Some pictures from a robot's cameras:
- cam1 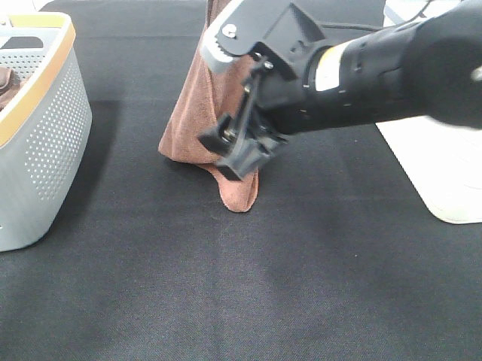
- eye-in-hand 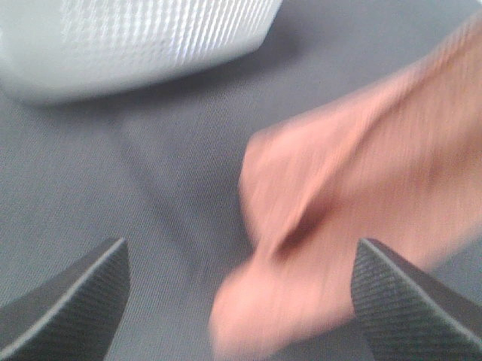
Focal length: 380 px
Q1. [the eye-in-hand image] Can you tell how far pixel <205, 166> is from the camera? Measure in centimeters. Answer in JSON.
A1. {"result_cm": 36.0}

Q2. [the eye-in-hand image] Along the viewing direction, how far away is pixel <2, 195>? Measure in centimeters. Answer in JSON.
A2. {"result_cm": 28.2}

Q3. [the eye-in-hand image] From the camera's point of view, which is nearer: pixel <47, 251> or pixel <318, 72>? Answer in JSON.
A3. {"result": "pixel <47, 251>"}

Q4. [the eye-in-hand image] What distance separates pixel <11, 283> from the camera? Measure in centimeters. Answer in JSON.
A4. {"result_cm": 26.1}

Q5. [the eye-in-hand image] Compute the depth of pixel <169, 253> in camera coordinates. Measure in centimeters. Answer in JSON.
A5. {"result_cm": 31.0}

